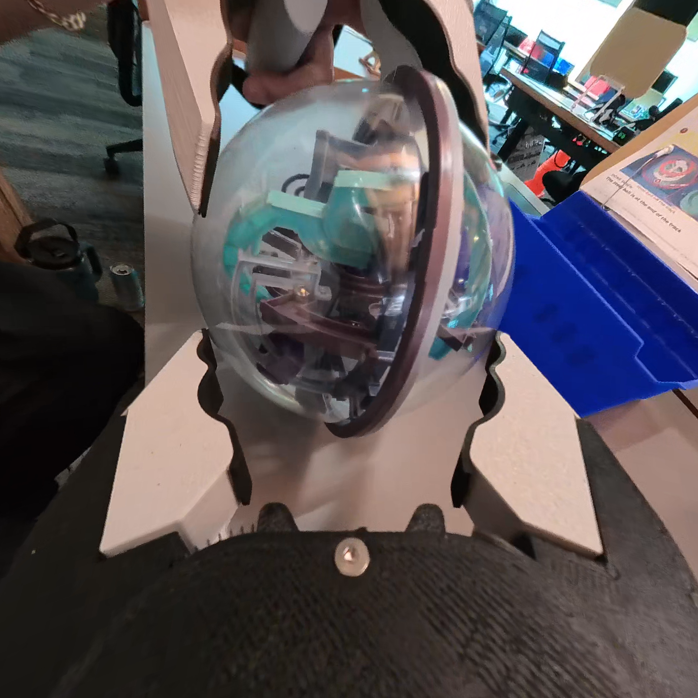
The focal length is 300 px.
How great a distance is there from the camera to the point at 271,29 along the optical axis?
0.137m

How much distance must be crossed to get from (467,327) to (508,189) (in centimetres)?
70.3

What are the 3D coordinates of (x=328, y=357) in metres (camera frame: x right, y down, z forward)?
(-0.007, 0.003, 0.098)

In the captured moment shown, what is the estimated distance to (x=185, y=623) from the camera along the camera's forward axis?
0.140 ft

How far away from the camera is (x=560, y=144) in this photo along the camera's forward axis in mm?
1665

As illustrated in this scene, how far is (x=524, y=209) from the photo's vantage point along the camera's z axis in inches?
23.69

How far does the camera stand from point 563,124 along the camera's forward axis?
167.1cm

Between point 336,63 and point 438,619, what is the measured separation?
893 millimetres

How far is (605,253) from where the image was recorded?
1.252 feet

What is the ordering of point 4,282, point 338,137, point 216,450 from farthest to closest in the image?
1. point 4,282
2. point 338,137
3. point 216,450

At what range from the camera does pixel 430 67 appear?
134 mm

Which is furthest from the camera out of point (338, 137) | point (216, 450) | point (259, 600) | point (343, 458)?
point (343, 458)

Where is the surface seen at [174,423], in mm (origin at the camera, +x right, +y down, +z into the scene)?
(-46, 20, 79)

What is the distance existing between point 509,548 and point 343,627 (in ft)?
0.116

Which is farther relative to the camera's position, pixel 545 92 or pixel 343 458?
pixel 545 92

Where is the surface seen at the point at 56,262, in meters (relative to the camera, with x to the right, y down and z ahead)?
(-0.682, -0.200, 0.703)

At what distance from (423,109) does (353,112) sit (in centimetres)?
2.2

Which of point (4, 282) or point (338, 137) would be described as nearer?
point (338, 137)

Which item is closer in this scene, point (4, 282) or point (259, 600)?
point (259, 600)

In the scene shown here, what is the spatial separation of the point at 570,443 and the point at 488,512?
1.13 inches

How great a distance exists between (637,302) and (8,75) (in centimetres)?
255.8

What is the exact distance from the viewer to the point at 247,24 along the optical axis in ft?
0.463

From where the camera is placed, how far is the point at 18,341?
0.280 meters
